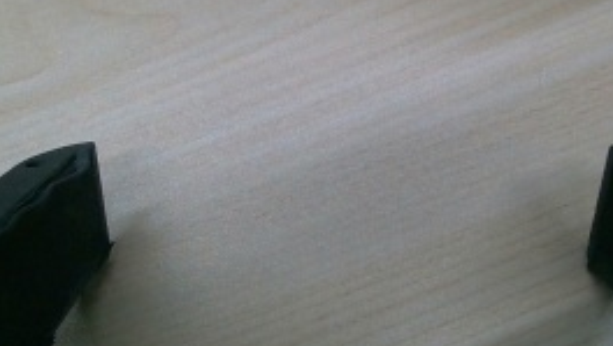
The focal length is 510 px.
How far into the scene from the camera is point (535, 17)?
12.1cm

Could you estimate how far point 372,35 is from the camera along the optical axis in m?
0.120

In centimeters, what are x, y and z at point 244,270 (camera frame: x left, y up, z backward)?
(1.2, -1.8, -9.7)

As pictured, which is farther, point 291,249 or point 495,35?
point 495,35

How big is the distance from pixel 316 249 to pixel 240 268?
0.015m

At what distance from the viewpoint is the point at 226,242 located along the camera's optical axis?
99 millimetres

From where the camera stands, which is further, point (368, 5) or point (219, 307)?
point (368, 5)

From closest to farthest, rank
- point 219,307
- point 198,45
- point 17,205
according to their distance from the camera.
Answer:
1. point 17,205
2. point 219,307
3. point 198,45

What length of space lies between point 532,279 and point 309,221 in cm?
4.3

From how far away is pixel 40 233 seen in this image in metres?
0.069

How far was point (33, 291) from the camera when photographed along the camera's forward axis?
68 mm

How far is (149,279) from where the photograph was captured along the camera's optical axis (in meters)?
0.096

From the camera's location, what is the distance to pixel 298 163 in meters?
0.107

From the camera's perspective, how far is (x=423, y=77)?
0.381 ft

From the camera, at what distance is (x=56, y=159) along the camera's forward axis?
0.259 ft

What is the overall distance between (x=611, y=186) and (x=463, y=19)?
56mm

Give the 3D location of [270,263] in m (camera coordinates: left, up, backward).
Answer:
(0.007, -0.017, -0.097)

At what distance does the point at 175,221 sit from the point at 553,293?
7.5 centimetres

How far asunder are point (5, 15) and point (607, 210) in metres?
0.137

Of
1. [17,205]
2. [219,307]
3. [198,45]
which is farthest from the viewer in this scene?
[198,45]

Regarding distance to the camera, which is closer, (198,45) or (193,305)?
(193,305)

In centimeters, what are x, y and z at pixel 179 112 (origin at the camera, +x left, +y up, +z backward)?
(2.8, 1.4, -11.2)
